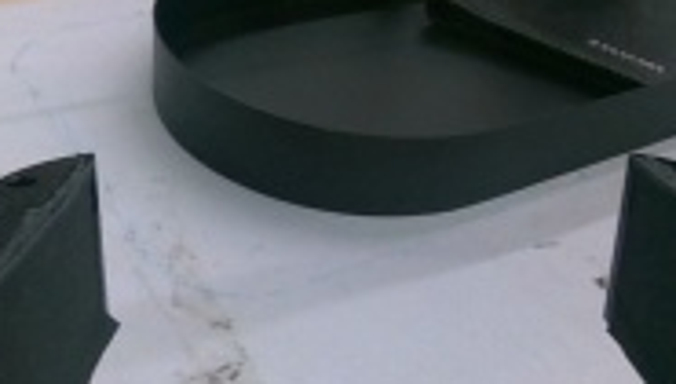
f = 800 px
Between the surface at (367, 265) and the surface at (480, 42), the one lying at greater depth is the surface at (480, 42).
Given the tray at (374, 155) and the surface at (71, 93), the farther one from the lens is the surface at (71, 93).
Looking at the surface at (118, 118) and the surface at (597, 287), what sits nearer the lens is the surface at (597, 287).
Depth comparison of the surface at (425, 107) and the surface at (403, 5): the farther is the surface at (403, 5).
A straight line from the tray at (374, 155) to the surface at (71, 93) would be 4.9 in long.
The estimated distance from the surface at (118, 118) to the surface at (403, 5) is 6.4 in.
From the surface at (425, 107) to the surface at (597, 287) it is 4.0 in.
